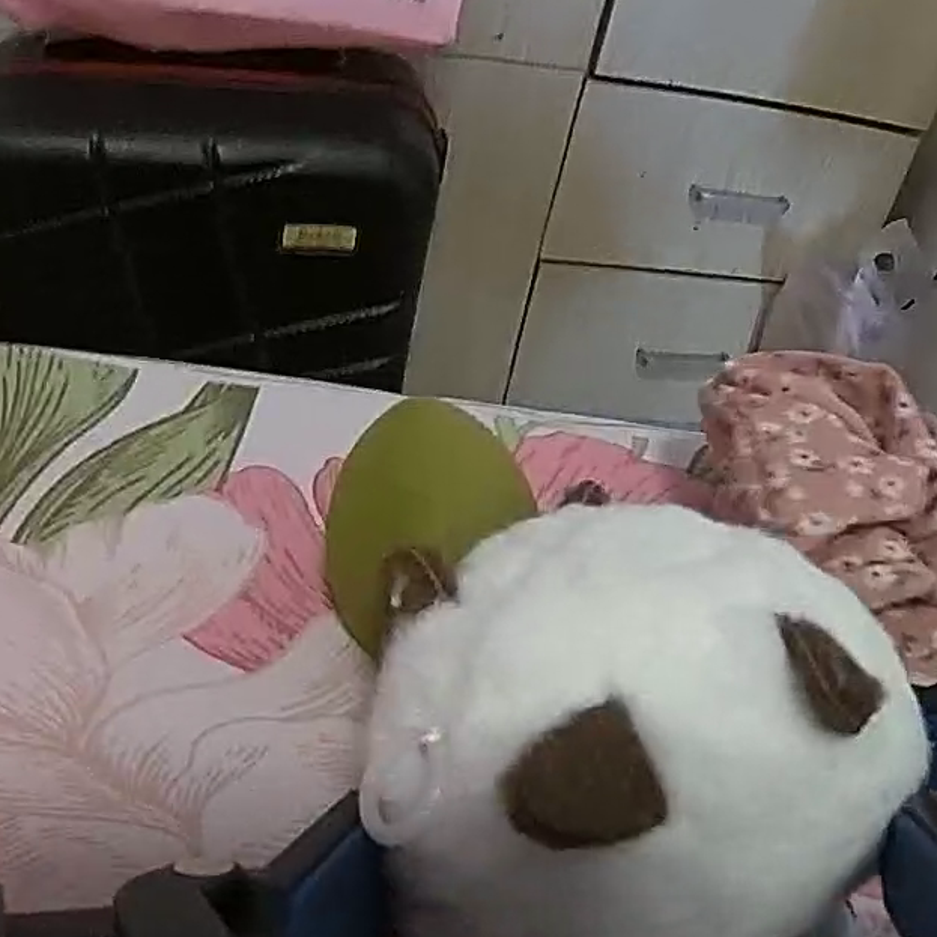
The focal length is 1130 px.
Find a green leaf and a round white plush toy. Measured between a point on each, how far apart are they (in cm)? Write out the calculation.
Green leaf: pixel (430, 513), depth ~ 17.9 cm
Round white plush toy: pixel (648, 769), depth ~ 12.5 cm
Difference across the image ~ 4.6 cm
Depth difference = 17.9 - 12.5 = 5.4 cm
Straight-line distance = sqrt(difference across the image**2 + depth difference**2) = sqrt(4.6**2 + 5.4**2) = 7.1 cm
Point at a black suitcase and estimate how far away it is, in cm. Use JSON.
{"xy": [167, 212], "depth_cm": 62.9}
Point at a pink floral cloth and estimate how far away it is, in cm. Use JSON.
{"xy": [889, 513], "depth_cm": 19.9}
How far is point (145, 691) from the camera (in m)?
0.184
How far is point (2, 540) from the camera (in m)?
0.196
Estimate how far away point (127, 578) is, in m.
0.200
